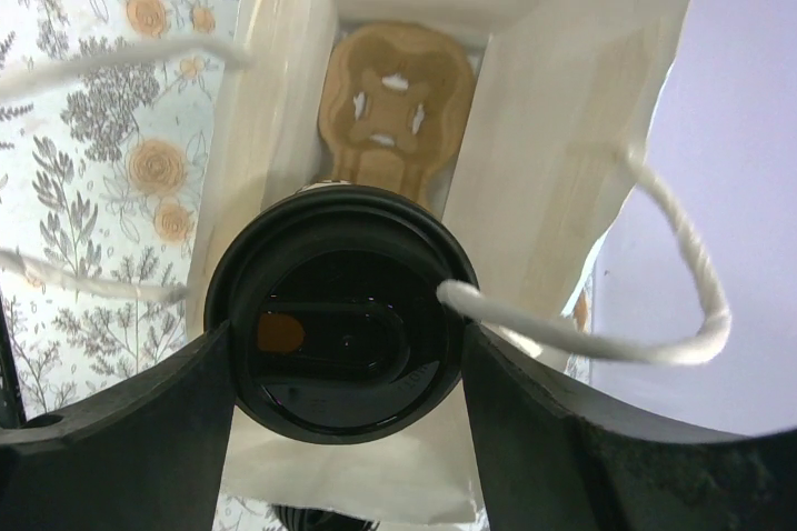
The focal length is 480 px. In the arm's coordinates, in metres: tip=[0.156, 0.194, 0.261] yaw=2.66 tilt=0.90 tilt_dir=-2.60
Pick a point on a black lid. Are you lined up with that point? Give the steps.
Black lid: pixel (346, 334)
Going straight down, the gripper lands at: (349, 330)
Error right in the picture ≈ -0.004 m
Error up in the picture ≈ 0.000 m
Picture right, in the arm's axes = (cos(yaw), sin(yaw)) = (cos(2.66), sin(2.66)) = (-0.886, 0.463)
Picture up, in the arm's axes = (-sin(yaw), cos(yaw)) = (-0.463, -0.886)
Move = error right × picture right + error up × picture up = -0.004 × (-0.886, 0.463) + 0.000 × (-0.463, -0.886) = (0.004, -0.002) m
New position = tip + move = (0.156, 0.194) + (0.004, -0.002) = (0.160, 0.192) m
Distance to move = √(0.004² + (-0.002)²) = 0.004 m
Lined up (within 0.02 m)? 0.004 < 0.02, so yes
